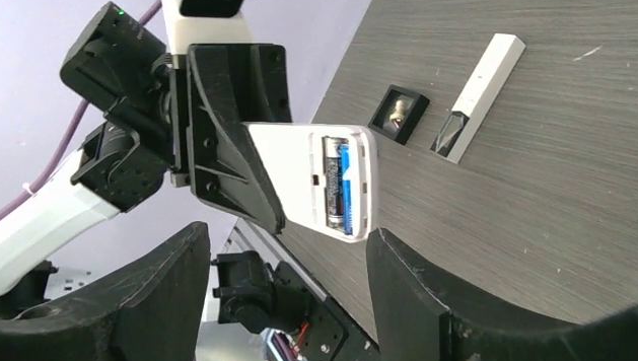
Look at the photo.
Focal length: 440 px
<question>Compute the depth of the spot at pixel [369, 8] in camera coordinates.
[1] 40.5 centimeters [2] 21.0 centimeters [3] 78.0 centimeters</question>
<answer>[3]</answer>
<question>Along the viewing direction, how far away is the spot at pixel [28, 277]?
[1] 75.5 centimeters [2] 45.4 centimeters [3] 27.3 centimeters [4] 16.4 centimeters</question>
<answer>[2]</answer>
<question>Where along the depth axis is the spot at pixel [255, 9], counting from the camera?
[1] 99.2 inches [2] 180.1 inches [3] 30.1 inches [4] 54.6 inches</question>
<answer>[3]</answer>
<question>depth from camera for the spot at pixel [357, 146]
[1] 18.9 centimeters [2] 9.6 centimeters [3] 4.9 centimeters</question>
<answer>[1]</answer>
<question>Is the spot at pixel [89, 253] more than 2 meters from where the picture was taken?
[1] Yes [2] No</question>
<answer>[2]</answer>
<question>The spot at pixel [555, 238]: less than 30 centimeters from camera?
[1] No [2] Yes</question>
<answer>[1]</answer>
